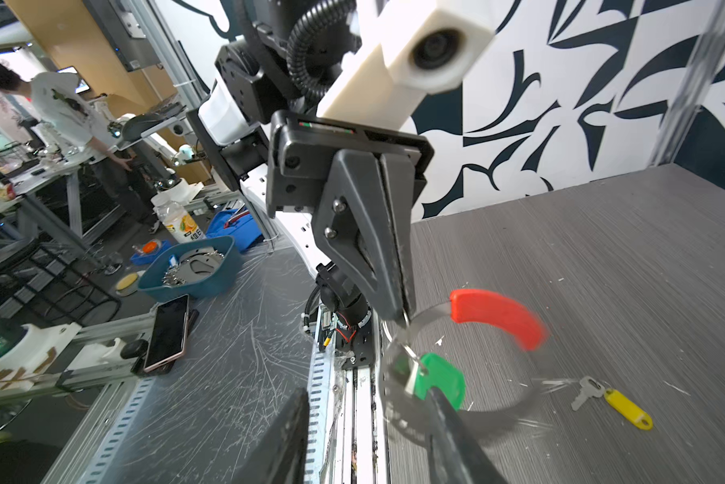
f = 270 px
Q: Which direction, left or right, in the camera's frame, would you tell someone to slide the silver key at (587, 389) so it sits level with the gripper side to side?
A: left
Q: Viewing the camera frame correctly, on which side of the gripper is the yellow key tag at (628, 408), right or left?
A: right
